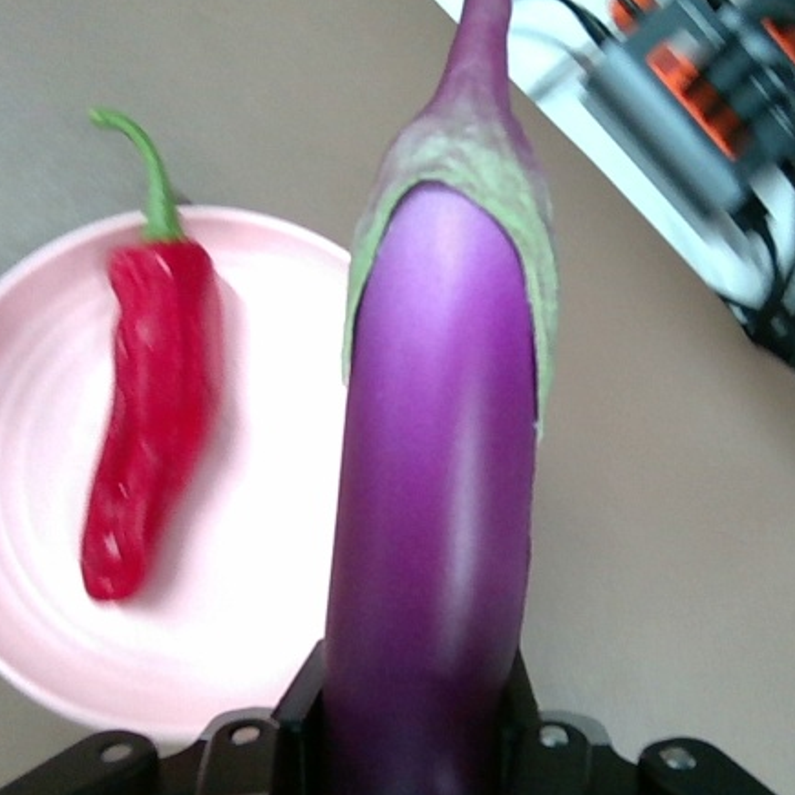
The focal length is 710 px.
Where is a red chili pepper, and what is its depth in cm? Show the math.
Location: (148, 421)
Opposite edges: (147, 577), (156, 149)
Size in pixels = √((156 − 147)² + (577 − 149)²) = 428 px
Actual size ≈ 15.9 cm
Distance = focal length × actual size ÷ size in pixels = 710 × 15.9 ÷ 428 = 26.4 cm
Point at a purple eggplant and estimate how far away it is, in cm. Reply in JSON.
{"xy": [439, 543], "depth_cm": 11.6}
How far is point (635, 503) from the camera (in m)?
0.328
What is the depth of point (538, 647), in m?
0.312
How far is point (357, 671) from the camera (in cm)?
12.2
